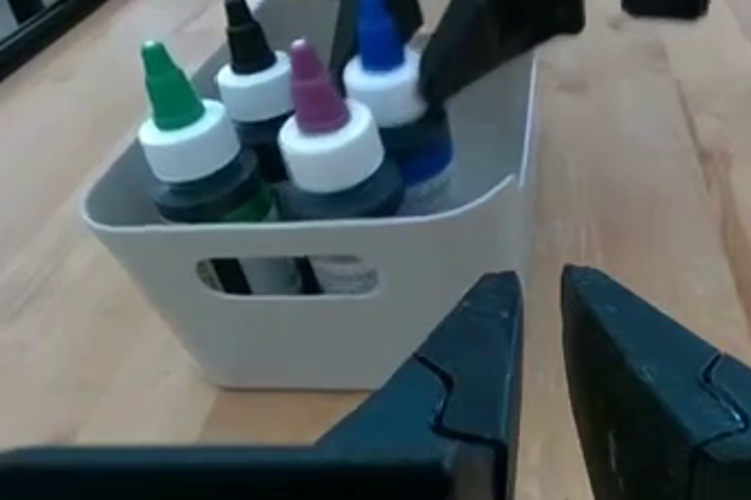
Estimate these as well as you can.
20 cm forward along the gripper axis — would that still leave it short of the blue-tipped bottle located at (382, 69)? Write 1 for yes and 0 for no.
0
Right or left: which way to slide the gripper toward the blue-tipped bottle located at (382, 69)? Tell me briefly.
Left, I think.
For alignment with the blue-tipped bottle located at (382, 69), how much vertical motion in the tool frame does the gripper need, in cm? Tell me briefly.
About 0.5 cm up.
